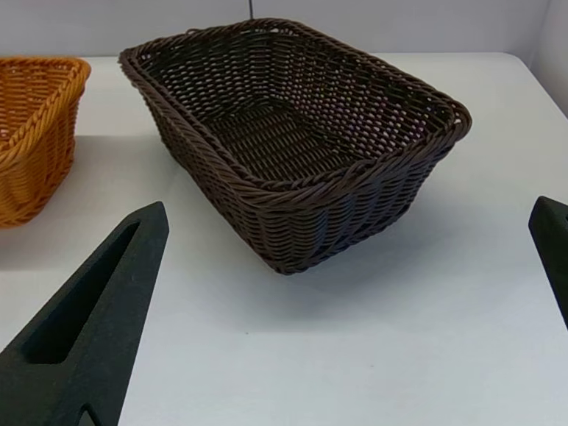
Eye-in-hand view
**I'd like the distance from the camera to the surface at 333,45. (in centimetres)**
48 cm

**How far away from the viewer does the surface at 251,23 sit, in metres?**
0.53 m

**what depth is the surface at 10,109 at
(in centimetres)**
53 cm

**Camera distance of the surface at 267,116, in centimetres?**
56 cm

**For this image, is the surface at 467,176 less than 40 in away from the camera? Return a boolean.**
true

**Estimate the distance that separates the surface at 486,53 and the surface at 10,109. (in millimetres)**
636 mm

